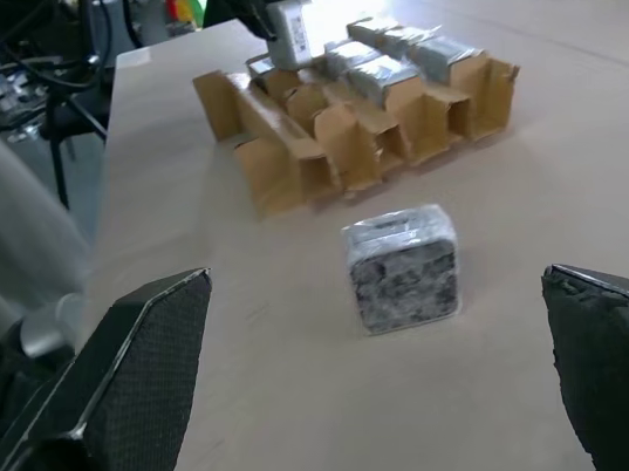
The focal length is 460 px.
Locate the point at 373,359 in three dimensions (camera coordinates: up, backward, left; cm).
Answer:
(-4.7, -17.5, -2.3)

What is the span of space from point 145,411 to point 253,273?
167 millimetres

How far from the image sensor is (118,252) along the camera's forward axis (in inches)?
11.15

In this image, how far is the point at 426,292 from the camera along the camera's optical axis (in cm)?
17.7

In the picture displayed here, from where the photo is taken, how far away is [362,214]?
0.819 ft

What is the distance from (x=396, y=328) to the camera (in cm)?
18.3

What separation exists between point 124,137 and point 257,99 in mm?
168

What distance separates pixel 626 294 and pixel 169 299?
75mm

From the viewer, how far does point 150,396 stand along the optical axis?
0.228ft

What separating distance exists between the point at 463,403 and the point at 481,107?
0.203m

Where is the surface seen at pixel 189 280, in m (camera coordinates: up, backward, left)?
(-0.009, -0.090, 0.024)

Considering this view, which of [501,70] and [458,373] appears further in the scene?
[501,70]

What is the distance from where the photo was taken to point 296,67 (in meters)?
0.326

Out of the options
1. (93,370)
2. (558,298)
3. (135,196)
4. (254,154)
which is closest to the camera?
(93,370)

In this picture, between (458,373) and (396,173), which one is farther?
(396,173)

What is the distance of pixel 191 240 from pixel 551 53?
0.296m

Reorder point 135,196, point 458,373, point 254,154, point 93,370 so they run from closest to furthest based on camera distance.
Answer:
point 93,370 < point 458,373 < point 254,154 < point 135,196

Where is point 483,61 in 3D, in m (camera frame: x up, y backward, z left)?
(0.105, -0.277, -0.102)

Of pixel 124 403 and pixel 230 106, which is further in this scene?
pixel 230 106

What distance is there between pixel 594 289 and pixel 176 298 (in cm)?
7.3

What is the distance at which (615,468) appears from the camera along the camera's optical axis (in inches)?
2.73

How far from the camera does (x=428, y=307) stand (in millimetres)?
181

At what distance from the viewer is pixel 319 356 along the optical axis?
0.183 meters
